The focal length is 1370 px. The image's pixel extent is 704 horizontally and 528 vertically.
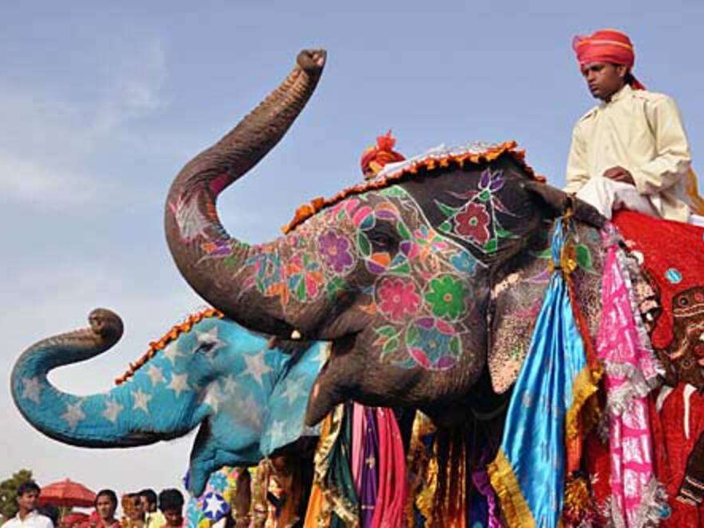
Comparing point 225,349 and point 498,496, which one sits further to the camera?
point 225,349

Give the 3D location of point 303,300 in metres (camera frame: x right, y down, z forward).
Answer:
(-0.15, 0.11, 4.25)

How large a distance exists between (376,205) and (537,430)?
882 millimetres

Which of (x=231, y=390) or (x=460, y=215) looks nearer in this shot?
(x=460, y=215)

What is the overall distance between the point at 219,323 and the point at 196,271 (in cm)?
296

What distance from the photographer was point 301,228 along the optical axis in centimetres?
442

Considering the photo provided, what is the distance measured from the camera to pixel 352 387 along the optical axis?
427 centimetres

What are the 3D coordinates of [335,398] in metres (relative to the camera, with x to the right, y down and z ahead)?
(-0.05, 0.42, 4.29)

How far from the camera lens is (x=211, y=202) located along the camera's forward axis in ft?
13.9

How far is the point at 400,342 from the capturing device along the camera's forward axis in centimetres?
423

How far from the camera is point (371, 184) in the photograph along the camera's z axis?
4503mm

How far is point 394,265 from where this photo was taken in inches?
171

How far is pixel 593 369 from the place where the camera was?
4191 mm

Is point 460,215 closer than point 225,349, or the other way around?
point 460,215

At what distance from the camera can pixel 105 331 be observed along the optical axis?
5456 millimetres

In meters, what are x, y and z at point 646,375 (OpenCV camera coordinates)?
(0.90, 0.34, 4.17)

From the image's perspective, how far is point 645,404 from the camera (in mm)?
4155

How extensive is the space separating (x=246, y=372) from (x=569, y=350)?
2.93 meters

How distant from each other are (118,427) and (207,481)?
581 millimetres

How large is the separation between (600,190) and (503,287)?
621 mm

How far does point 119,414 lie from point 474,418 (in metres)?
2.41
